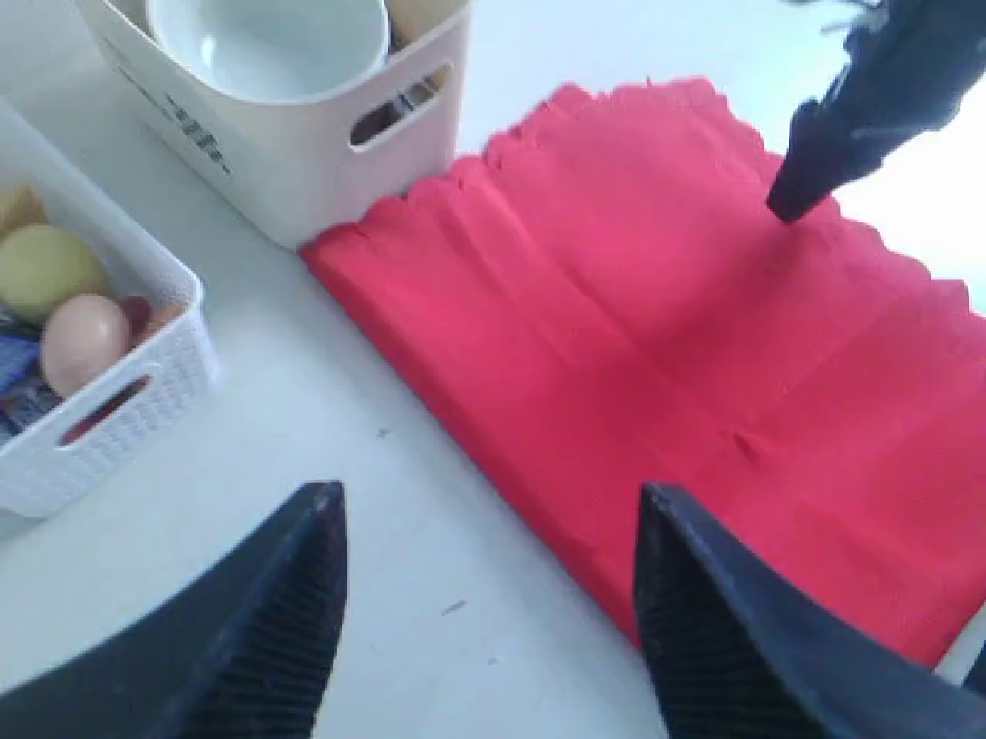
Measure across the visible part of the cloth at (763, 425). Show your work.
Real size: about 42.4 cm
Edge pixels: (505, 133), (952, 638)
Size in pixels = sqrt((952 - 505)^2 + (638 - 133)^2) = 674 px
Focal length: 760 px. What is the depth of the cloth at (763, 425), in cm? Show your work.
Distance from the camera = focal length * real size / size in pixels = 760 * 42.4 / 674 = 47.8 cm
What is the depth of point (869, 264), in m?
0.536
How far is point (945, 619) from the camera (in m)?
0.411
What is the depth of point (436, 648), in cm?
39.2
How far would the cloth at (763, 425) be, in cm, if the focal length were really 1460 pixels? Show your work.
Distance from the camera = focal length * real size / size in pixels = 1460 * 42.4 / 674 = 91.8 cm
